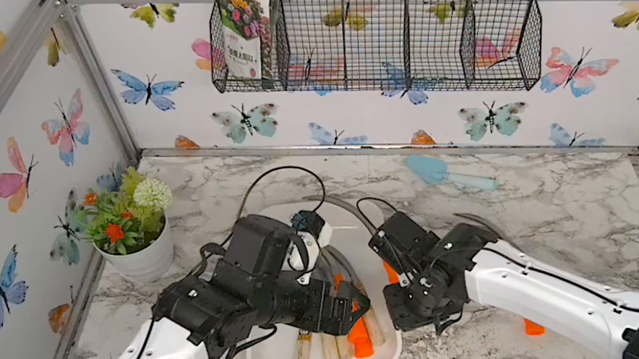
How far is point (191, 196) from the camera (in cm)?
115.8
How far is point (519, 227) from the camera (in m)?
1.100
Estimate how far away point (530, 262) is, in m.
0.567
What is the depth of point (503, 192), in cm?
116.2
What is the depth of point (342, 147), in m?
1.280
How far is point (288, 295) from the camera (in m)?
0.651
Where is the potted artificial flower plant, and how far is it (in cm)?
(129, 229), 91.6 cm
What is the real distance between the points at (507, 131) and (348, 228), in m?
0.656
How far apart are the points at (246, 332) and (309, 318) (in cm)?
11.5
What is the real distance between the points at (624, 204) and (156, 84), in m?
1.012
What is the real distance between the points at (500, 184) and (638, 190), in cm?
29.4
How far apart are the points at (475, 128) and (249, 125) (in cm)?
51.6
